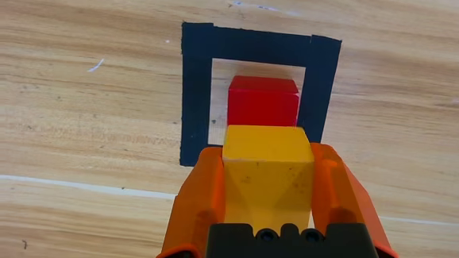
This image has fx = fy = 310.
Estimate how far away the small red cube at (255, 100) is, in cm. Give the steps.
True size ≈ 3.9 cm
Opposite edges: (228, 100), (299, 101)
Size in the image = √((299 − 228)² + (101 − 100)²) = 71 px
Depth = focal length × true size / size in the image = 310 × 3.9 / 71 = 17.0 cm
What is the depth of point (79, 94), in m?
0.219
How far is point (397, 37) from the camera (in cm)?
19.7
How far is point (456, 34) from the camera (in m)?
0.195
